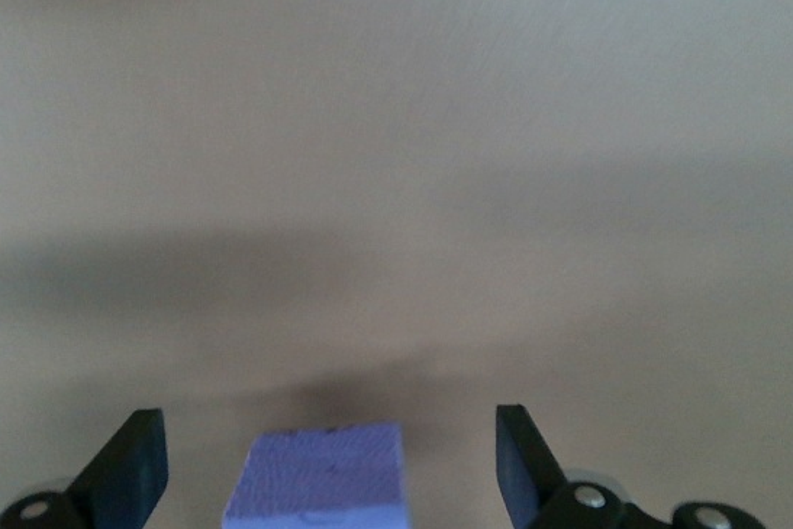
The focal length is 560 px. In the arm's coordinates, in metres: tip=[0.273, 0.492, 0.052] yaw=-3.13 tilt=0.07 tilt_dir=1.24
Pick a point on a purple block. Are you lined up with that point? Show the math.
Purple block: pixel (321, 493)
Where the gripper would land: (344, 340)
Error right in the picture: about -0.004 m
Error up in the picture: about -0.027 m
Picture right, in the arm's axes = (cos(yaw), sin(yaw)) = (cos(-3.13), sin(-3.13)) = (-1.000, -0.012)
Picture up, in the arm's axes = (-sin(yaw), cos(yaw)) = (0.012, -1.000)
Move = error right * picture right + error up * picture up = -0.004 * (-1.000, -0.012) + (-0.027) * (0.012, -1.000) = (0.004, 0.027) m
Goal = tip + move = (0.273, 0.492) + (0.004, 0.027) = (0.277, 0.519) m
Distance to move = sqrt(0.004^2 + 0.027^2) = 0.027 m
Lined up (within 0.02 m)? 0.027 >= 0.02, so no
